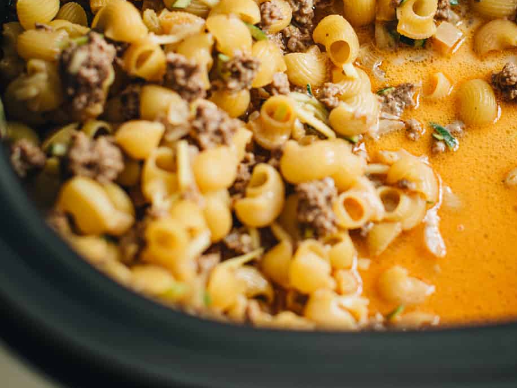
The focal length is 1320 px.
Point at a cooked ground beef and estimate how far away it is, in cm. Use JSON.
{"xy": [87, 75], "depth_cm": 40.1}
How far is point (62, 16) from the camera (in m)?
0.444
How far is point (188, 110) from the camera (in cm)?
40.7
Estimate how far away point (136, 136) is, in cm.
39.4
